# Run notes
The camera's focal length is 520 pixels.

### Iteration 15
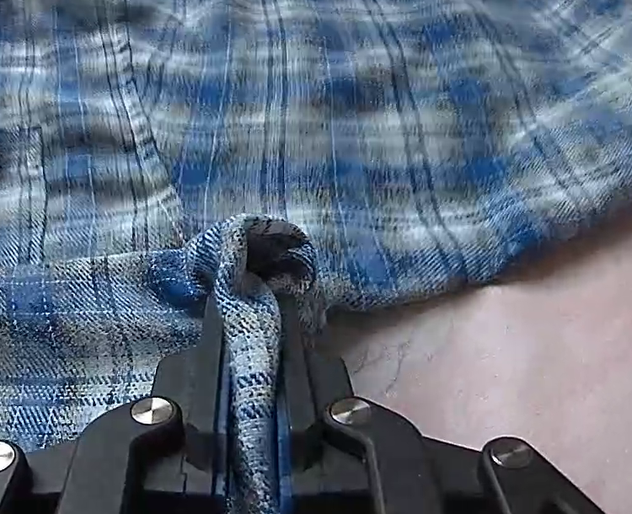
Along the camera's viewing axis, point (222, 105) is 195 mm out.
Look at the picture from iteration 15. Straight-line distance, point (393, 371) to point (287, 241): 47 mm.

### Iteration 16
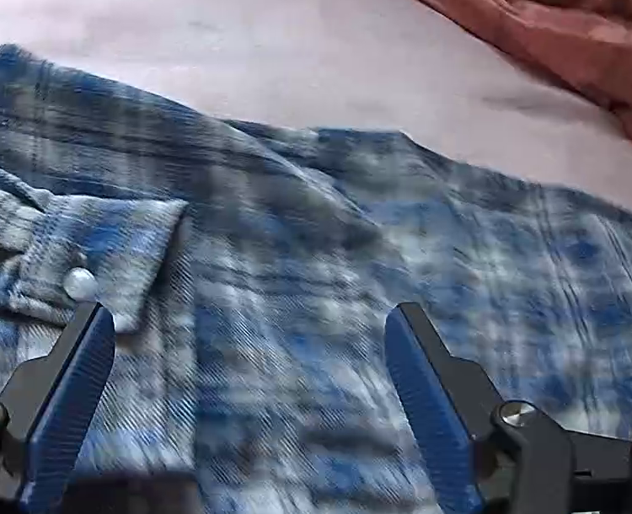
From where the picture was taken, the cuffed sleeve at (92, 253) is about 172 mm away.
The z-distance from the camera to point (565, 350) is 230 mm.
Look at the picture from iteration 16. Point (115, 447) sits 142 mm from the camera.
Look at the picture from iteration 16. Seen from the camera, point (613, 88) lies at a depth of 414 mm.

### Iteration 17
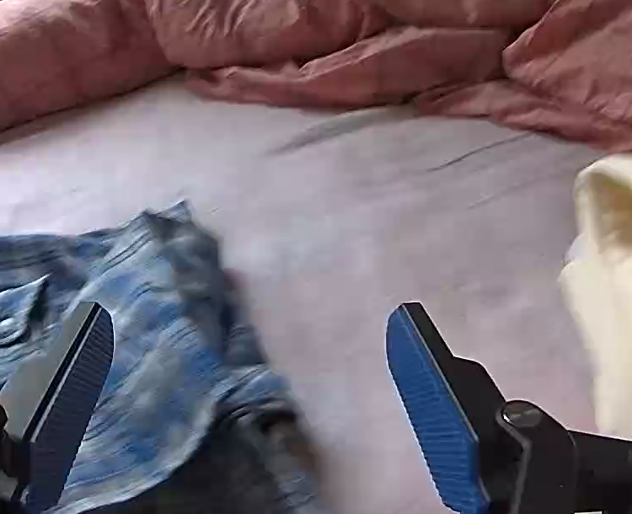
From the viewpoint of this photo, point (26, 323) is 314 mm away.
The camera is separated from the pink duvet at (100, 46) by 724 mm.

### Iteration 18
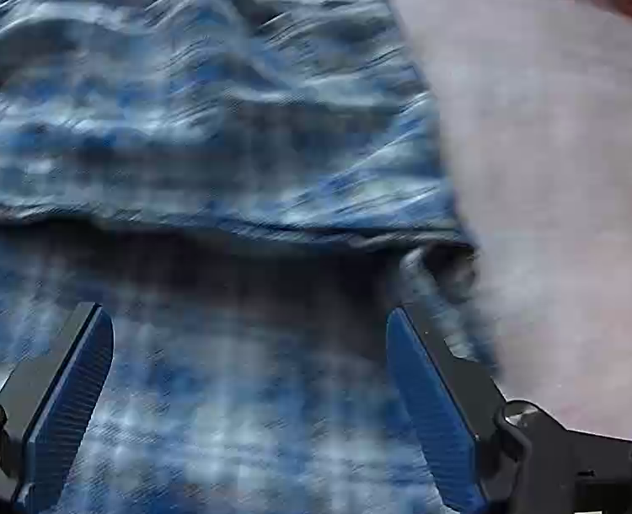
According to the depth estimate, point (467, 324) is 218 mm from the camera.
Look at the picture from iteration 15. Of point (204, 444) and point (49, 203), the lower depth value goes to point (204, 444).
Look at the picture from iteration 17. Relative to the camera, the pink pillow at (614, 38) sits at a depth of 445 mm.
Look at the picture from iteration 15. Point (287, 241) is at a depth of 128 mm.
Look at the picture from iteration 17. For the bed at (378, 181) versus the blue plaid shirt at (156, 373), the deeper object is the bed.
